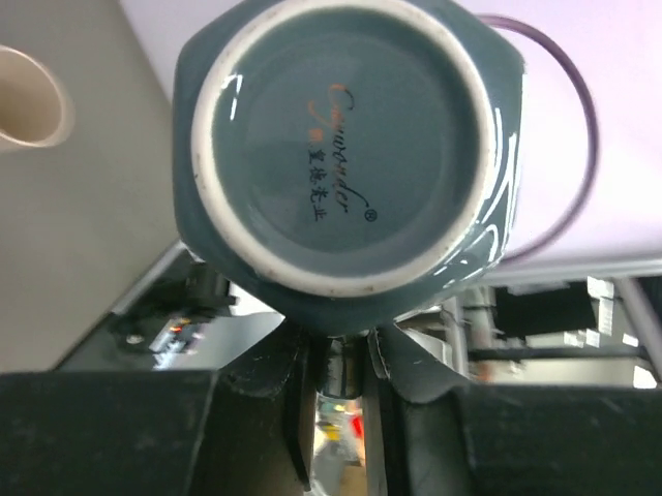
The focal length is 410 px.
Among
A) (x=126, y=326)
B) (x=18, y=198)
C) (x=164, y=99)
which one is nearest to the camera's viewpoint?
(x=18, y=198)

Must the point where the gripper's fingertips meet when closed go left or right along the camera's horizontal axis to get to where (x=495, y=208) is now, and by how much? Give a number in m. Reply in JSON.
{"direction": "right", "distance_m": 0.033}

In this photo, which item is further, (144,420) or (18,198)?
(18,198)

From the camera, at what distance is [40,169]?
49.8 centimetres

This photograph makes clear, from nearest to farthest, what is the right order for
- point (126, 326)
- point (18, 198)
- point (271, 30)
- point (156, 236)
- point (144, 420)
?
point (144, 420) → point (271, 30) → point (18, 198) → point (126, 326) → point (156, 236)

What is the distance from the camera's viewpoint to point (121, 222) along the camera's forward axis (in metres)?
0.600

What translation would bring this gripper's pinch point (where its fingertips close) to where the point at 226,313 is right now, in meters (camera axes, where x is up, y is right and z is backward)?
(-0.075, -0.161, -0.436)

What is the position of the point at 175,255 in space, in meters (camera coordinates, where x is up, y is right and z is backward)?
(-0.012, -0.276, -0.690)

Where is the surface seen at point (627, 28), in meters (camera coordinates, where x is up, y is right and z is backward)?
(0.304, 0.401, -0.552)

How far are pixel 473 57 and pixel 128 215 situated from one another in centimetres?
63.5

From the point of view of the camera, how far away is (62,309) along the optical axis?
503 millimetres

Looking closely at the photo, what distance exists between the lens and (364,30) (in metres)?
0.085

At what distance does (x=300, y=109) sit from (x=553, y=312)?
37.47 inches

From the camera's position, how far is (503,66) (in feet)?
0.273

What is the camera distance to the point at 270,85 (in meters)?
0.087

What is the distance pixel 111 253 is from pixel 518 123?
2.016 feet

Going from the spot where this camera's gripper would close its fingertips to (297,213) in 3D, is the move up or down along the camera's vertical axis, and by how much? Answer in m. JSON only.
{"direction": "up", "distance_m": 0.027}

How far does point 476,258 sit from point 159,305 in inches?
24.58

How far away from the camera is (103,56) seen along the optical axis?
606mm

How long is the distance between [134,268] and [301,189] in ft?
1.990

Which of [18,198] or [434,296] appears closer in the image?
[434,296]

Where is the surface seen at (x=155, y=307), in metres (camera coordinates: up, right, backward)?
(-0.092, -0.282, -0.629)

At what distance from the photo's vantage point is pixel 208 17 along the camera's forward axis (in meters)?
0.681

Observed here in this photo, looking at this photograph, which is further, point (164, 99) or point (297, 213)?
point (164, 99)

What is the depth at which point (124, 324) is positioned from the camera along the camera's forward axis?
1.894 feet

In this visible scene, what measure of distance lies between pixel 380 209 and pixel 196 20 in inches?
29.71

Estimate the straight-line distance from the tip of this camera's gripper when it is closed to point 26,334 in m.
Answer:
0.482
